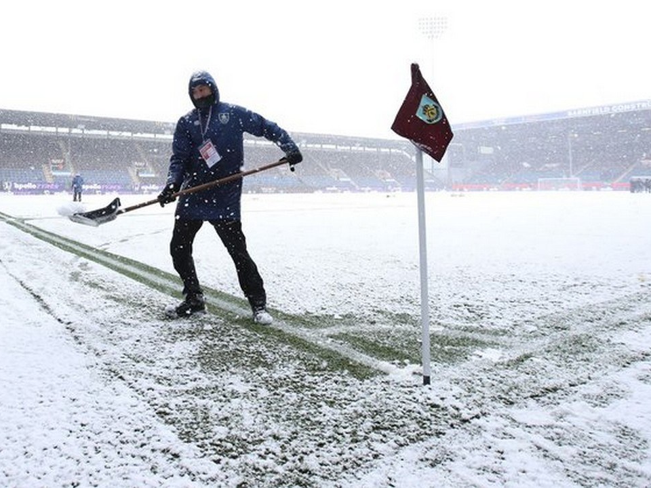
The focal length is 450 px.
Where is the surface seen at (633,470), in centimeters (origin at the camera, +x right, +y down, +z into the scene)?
(96, 71, 138)

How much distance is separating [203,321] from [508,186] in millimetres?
57855

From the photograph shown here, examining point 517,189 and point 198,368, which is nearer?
point 198,368

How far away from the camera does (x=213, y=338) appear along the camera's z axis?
2.76 metres

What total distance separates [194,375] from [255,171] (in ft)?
5.46

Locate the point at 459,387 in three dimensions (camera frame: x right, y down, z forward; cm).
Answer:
(60, 64, 201)

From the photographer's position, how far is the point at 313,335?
2779 millimetres

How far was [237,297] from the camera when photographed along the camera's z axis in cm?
380

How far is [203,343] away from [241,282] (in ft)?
1.99

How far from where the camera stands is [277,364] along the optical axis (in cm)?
231

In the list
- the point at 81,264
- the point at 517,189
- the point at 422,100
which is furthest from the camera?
the point at 517,189

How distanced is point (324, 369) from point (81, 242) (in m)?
6.44

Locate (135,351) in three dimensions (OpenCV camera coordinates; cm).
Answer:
(-104, 59, 251)

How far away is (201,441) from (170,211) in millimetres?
15308

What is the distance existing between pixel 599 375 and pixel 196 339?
2155mm

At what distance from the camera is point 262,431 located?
1.66m

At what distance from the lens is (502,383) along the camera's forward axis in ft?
6.72

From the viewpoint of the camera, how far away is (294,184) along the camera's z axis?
165 ft

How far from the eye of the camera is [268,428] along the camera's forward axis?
5.50 feet

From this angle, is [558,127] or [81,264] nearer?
[81,264]

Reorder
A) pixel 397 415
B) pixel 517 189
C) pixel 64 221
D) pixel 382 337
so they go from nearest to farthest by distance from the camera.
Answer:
pixel 397 415 < pixel 382 337 < pixel 64 221 < pixel 517 189

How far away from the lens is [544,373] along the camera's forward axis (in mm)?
2146
